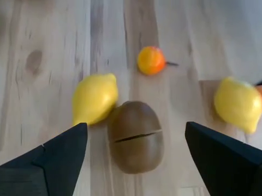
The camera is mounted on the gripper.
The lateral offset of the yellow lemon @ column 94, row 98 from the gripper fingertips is 3.7 cm to the left.
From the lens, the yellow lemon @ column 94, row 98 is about 16.2 cm away.
